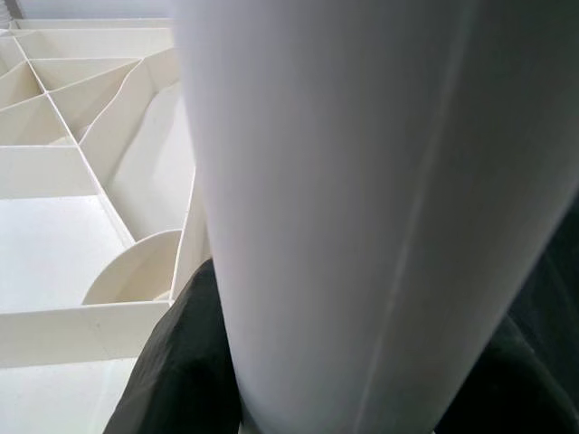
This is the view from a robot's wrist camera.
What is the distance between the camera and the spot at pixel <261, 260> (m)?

The spot at pixel <261, 260> sits about 0.054 metres away.

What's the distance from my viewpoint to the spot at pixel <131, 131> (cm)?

Close to 29.1 centimetres.

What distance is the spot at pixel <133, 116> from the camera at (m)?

The spot at pixel <133, 116> sits about 0.307 metres away.

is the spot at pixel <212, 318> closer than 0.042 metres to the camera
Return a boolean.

False

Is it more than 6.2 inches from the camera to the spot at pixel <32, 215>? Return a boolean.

True

